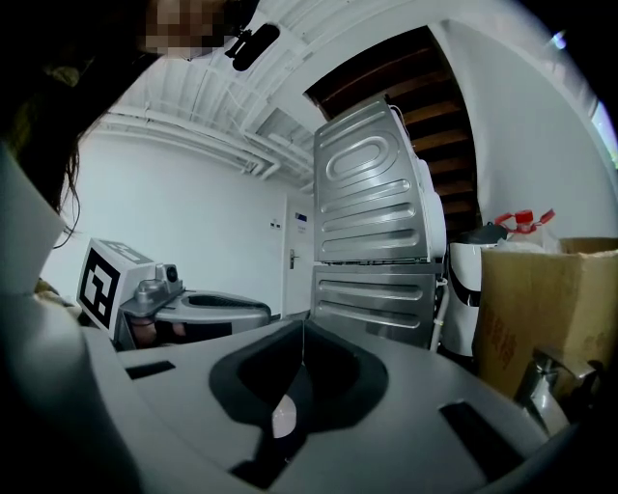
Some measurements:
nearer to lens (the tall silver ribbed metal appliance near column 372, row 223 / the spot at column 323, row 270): The tall silver ribbed metal appliance near column 372, row 223.
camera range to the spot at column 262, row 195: 2.05 m.
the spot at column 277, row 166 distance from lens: 1.79 m.
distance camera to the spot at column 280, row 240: 2.21 m.
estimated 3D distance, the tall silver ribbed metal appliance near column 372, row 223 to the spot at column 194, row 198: 1.89 m.
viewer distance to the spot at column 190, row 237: 1.39 m.
